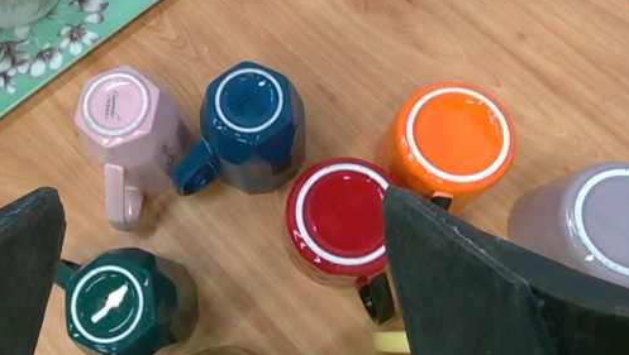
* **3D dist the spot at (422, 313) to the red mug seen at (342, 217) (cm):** 25.8
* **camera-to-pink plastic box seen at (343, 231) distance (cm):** not in this picture
